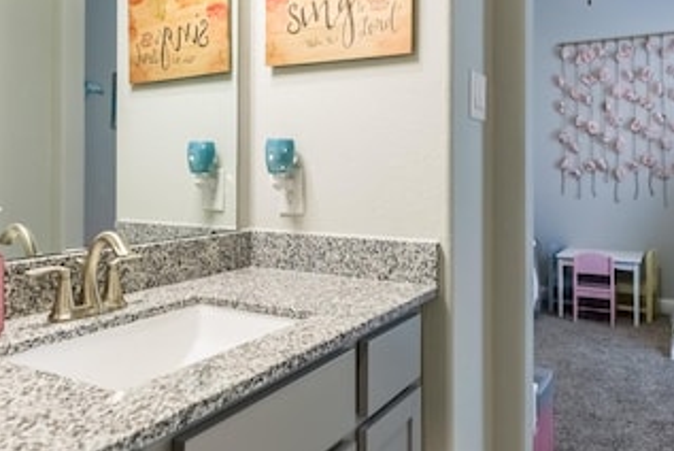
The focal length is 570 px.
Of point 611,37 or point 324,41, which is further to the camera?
point 611,37

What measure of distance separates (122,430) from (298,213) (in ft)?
3.19

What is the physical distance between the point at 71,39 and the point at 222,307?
72 centimetres

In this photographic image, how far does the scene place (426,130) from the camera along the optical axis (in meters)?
1.38

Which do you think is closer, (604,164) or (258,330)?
(258,330)

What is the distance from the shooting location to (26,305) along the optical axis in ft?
3.68

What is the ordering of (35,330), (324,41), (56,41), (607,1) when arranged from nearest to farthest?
(35,330), (56,41), (324,41), (607,1)

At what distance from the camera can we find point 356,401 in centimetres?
113

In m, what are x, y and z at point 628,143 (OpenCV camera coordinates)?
(2.42, -0.70, 4.65)

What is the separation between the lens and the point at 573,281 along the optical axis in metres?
4.56

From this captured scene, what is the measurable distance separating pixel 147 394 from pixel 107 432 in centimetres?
11

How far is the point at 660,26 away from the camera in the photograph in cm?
444

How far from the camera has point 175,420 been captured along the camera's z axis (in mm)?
711

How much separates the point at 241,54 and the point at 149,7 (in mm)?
280

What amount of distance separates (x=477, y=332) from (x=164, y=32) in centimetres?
120

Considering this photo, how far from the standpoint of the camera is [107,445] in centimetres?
63

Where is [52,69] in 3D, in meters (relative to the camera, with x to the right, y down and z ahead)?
(-0.64, -0.36, 1.24)

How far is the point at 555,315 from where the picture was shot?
4.64m

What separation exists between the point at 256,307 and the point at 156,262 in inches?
12.3

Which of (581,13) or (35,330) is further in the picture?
(581,13)

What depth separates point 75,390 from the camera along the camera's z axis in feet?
2.53

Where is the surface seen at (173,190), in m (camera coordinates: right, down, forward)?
(-0.45, -0.10, 1.56)

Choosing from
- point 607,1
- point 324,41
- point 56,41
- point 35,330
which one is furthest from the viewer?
point 607,1
